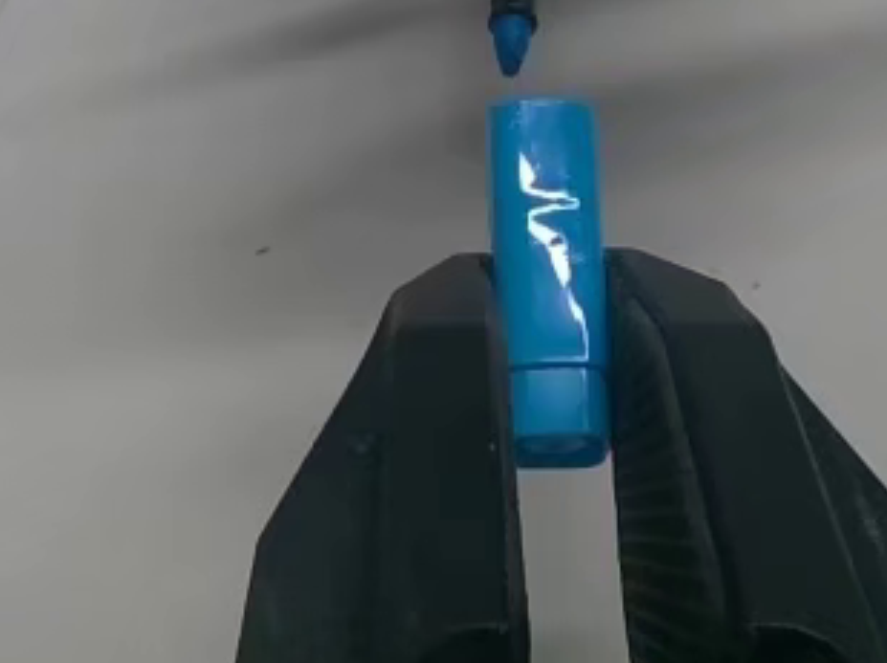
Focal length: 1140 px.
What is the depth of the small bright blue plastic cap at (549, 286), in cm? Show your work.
True size ≈ 3.3 cm
Edges: (542, 97), (556, 467)
Size in the image = √((556 − 542)² + (467 − 97)²) = 370 px
Distance from the camera = focal length × true size / size in the image = 1140 × 3.3 / 370 = 10.2 cm
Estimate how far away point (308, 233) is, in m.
0.209
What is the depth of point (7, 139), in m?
0.282
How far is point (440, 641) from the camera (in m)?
0.059
